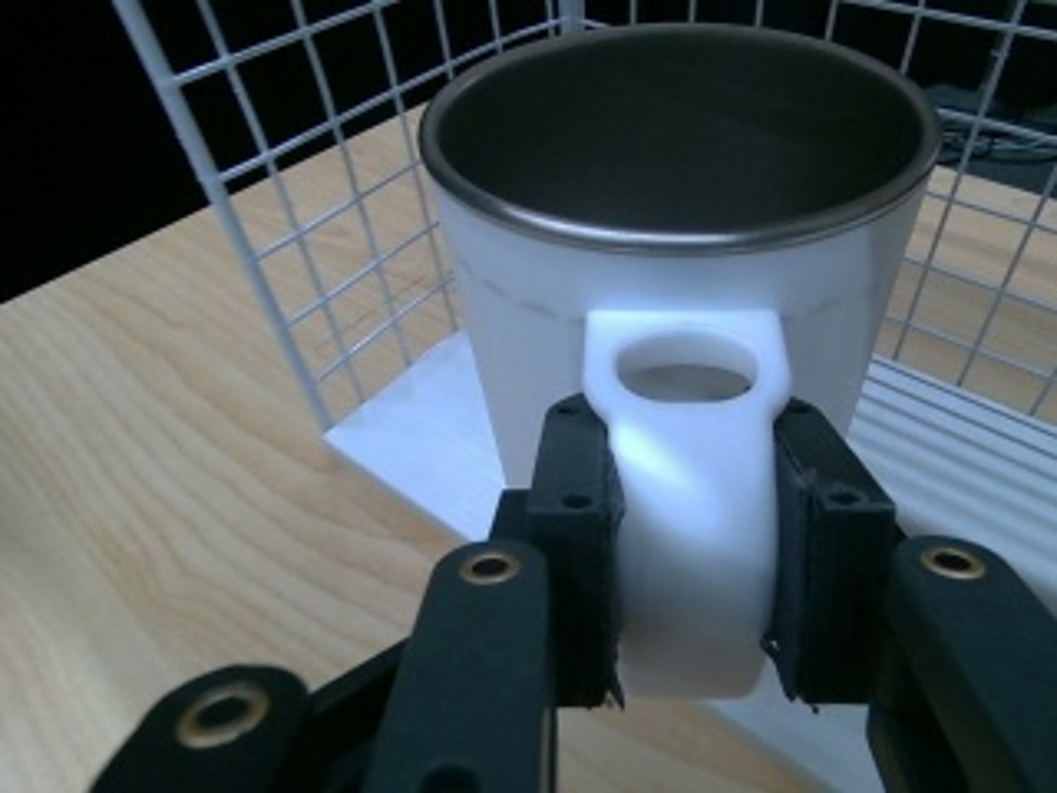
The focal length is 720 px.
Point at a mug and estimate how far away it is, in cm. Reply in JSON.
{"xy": [721, 275], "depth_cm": 9.2}
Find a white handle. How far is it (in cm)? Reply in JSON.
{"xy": [708, 500], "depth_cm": 7.9}
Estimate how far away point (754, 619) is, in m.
0.082
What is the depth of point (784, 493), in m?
0.079
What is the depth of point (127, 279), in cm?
35.7
